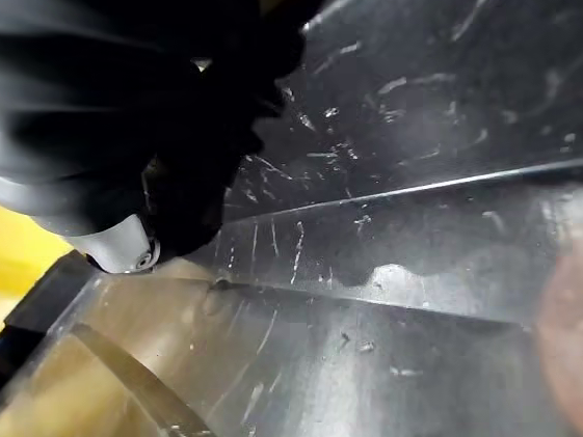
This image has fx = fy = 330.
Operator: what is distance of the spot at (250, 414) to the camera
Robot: 67 millimeters
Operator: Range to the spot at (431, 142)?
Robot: 64 millimeters
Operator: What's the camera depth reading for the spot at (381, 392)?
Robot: 55 millimeters
